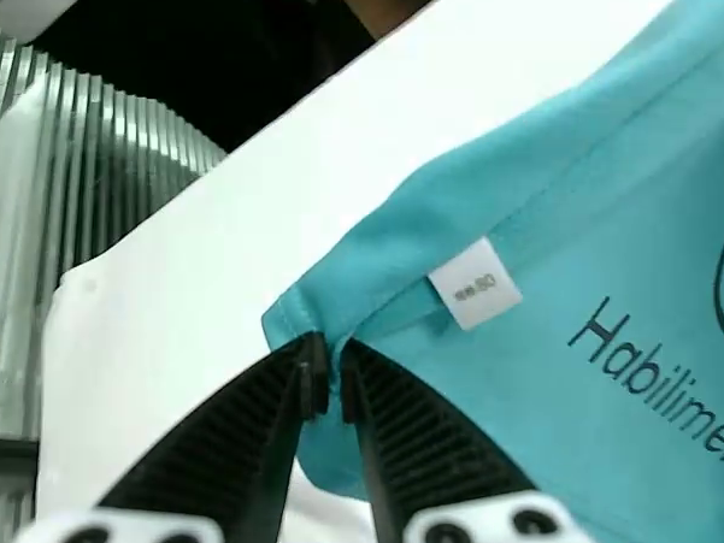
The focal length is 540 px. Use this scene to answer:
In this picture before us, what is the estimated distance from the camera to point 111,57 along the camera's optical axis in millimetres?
1044

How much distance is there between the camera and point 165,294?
0.510m

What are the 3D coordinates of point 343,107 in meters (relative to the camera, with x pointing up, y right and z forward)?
(0.138, -0.015, 0.458)

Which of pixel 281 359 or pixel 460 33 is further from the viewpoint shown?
pixel 460 33

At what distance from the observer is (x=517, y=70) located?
369 mm

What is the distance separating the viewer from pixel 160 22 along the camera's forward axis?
3.320 feet

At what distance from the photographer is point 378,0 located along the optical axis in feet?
4.248

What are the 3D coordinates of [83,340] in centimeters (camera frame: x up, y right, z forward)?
(-7.1, -28.8, 56.4)

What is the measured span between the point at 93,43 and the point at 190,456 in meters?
1.131

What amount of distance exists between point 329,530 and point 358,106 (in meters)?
0.316

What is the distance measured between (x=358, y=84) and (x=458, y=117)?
11.3 centimetres

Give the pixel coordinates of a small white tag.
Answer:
(474, 285)

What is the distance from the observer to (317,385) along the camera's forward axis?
122 millimetres

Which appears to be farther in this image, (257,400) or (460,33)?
(460,33)

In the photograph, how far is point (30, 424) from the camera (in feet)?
1.918

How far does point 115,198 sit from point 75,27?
329mm

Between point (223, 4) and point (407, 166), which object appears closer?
point (407, 166)

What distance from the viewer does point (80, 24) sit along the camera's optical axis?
976 millimetres

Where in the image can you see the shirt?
(552,224)
